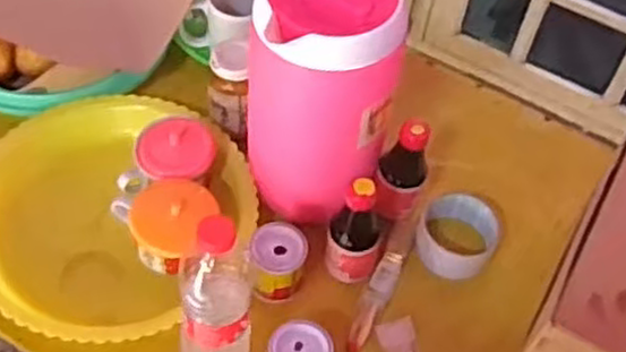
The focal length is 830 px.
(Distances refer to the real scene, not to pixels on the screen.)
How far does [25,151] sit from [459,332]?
497mm

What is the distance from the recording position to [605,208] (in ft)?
2.339

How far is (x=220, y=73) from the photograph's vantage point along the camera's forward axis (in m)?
0.902

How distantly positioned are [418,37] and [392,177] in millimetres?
1031

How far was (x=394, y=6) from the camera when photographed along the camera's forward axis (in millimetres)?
739

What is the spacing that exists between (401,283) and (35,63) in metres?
0.488

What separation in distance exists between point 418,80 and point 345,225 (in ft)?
0.973

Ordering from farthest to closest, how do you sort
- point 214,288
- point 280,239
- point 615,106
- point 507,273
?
point 615,106, point 507,273, point 280,239, point 214,288

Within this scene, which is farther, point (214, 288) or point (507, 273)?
point (507, 273)

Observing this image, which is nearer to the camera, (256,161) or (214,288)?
(214,288)

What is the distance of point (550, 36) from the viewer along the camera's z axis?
2378 millimetres

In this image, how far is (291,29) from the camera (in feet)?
2.399

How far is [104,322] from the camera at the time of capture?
78.8cm

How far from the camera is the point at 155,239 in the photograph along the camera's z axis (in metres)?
0.819

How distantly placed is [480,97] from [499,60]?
0.824 m

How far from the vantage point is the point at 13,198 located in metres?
0.878

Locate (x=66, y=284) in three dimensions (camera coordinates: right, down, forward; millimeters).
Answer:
(-250, 110, 834)

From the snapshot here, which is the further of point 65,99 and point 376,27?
point 65,99

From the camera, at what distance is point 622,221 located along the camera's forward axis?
70.2cm

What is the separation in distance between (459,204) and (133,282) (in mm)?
357

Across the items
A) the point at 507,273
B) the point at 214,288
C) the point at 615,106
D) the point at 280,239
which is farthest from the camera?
the point at 615,106

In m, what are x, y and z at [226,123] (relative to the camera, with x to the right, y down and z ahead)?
(-0.098, -0.059, 0.939)

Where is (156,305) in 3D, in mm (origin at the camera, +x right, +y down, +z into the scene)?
(-151, 125, 802)
